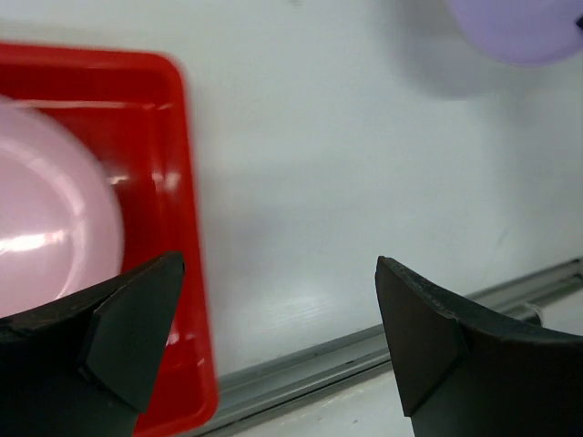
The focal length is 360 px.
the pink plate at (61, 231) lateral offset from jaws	Left 160 millimetres
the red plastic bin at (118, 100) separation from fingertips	240 millimetres
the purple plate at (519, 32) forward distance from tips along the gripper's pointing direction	266 millimetres
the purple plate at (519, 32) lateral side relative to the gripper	Right
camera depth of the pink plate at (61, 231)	255 millimetres
